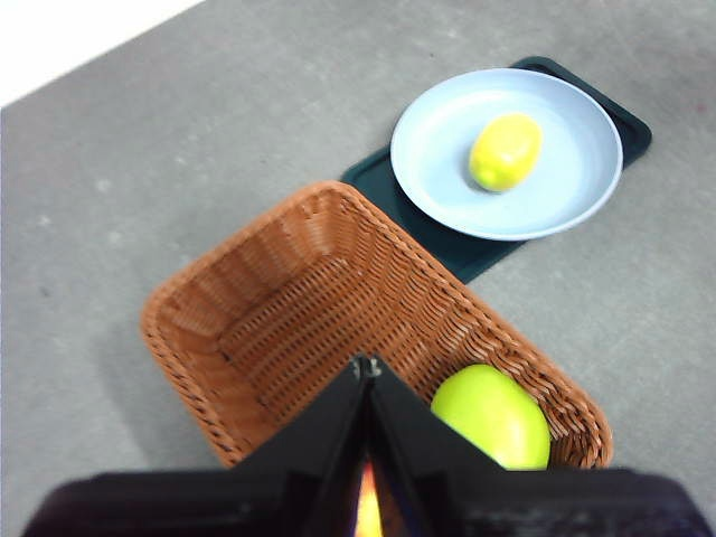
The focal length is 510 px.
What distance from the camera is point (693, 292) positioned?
40.7cm

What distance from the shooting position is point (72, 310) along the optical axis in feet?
1.51

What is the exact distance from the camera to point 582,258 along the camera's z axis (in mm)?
431

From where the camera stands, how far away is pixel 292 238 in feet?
1.41

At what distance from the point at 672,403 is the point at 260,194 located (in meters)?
0.39

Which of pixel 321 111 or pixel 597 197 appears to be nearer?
pixel 597 197

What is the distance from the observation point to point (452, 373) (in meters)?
0.38

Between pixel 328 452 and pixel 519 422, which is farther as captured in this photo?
pixel 519 422

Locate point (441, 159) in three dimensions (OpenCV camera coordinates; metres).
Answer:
(0.073, -0.107, 0.494)

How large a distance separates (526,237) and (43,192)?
1.596 ft

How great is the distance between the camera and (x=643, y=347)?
39.0cm

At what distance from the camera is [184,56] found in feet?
2.03

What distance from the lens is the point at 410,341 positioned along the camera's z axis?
1.305 ft

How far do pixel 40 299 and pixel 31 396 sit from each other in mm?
93

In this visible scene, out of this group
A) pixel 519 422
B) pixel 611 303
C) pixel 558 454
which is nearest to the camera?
pixel 519 422

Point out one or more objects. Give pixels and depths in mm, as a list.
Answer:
- lemon (506, 151): 427 mm
- plate (582, 168): 464 mm
- basket (303, 303): 427 mm

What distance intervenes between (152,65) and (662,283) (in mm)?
596

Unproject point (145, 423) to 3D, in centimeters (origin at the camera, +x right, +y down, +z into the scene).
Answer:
(-17.3, 12.1, 40.2)
